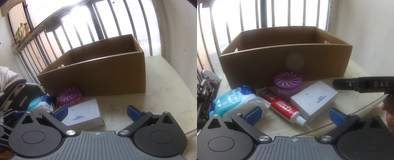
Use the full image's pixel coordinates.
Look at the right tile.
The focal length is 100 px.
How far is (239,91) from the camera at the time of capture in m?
0.187

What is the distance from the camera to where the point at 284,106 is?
0.207m

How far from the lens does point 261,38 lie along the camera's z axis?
0.425 m

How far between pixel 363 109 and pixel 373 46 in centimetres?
50.6

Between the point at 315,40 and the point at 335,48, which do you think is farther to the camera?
the point at 315,40

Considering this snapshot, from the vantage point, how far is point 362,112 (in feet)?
0.722

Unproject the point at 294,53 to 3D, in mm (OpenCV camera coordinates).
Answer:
(-2, -57, 225)

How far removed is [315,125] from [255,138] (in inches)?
6.30

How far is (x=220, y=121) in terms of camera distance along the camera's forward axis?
0.233 feet

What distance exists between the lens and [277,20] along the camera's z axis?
0.670 meters

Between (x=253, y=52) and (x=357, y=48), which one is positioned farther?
(x=357, y=48)

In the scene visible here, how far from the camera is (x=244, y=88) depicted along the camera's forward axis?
0.648 feet

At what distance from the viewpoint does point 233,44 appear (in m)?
0.290

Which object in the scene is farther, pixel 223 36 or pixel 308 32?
pixel 223 36

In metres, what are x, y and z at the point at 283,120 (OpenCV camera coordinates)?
(-0.026, 0.081, 0.204)

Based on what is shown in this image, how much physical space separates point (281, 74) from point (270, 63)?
38 millimetres

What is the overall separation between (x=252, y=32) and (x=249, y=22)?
33.6cm

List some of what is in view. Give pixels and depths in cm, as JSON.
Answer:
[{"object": "cardboard box", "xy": [284, 64], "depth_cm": 23.3}, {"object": "toothpaste tube", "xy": [281, 104], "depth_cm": 21.2}]
